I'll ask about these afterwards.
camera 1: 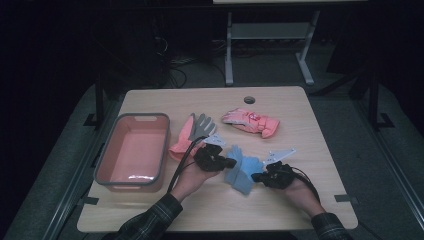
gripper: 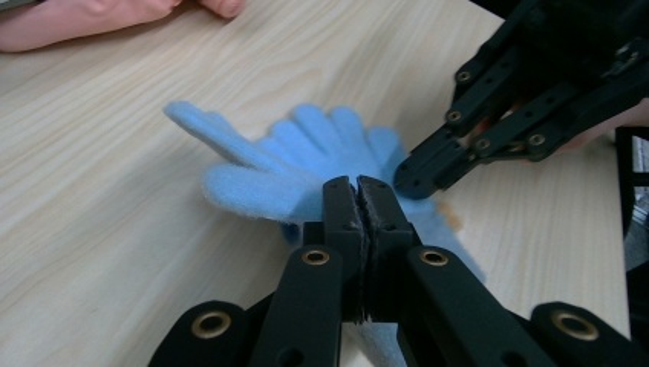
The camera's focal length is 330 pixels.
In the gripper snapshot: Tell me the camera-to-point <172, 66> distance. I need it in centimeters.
~20.4 cm.
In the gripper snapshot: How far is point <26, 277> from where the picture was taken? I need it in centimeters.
~12.9 cm.
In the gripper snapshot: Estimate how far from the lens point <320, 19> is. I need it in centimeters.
~26.9 cm.
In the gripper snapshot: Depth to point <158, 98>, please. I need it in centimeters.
~18.9 cm.
